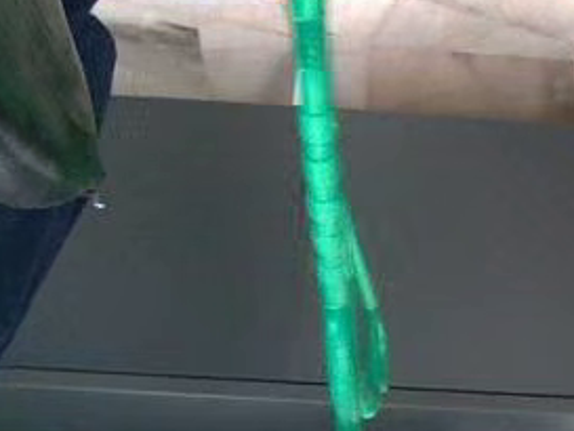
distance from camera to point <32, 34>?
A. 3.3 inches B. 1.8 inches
A

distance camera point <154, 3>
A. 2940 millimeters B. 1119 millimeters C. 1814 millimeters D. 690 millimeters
B

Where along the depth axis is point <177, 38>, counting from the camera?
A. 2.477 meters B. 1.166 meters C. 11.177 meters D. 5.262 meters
B

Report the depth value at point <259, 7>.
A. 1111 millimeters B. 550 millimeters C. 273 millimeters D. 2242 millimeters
A

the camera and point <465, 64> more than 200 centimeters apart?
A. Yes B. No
B

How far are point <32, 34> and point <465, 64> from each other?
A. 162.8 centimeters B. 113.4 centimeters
B

